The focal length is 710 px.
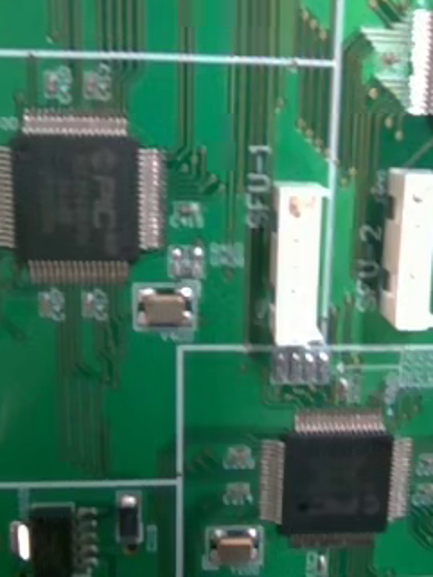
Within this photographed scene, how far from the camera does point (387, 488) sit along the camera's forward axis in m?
0.062

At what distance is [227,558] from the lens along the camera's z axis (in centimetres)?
6.4

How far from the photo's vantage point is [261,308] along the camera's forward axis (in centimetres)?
5.9

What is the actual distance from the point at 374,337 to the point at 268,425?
0.039ft

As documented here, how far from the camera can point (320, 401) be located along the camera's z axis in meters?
0.061

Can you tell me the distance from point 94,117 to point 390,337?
0.030 meters

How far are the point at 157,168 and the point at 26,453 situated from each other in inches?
1.06

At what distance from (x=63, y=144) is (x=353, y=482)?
38mm

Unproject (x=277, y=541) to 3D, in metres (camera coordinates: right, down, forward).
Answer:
(0.006, 0.023, 0.064)

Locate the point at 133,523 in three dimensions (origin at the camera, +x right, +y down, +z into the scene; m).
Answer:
(-0.007, 0.021, 0.063)

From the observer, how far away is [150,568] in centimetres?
6.5

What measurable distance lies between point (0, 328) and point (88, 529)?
0.065 ft

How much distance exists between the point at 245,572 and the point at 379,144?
4.0 centimetres

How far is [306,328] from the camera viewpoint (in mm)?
55

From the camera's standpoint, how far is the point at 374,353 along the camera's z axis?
6.1cm

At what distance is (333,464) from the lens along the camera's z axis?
6.2cm

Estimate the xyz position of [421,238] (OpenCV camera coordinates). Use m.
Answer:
(0.016, -0.004, 0.055)

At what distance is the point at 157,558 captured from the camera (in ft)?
0.211
